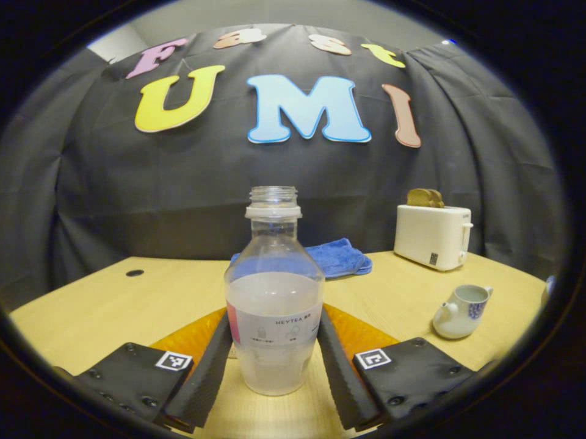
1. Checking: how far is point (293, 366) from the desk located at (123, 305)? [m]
I'd say 0.368 meters.
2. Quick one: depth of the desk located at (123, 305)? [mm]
About 235 millimeters.
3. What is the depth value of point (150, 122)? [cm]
About 43.1 centimeters.
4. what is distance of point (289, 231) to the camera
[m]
I'd say 0.107 meters.
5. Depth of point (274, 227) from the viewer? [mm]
Around 104 millimeters.
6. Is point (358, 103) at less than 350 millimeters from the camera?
no
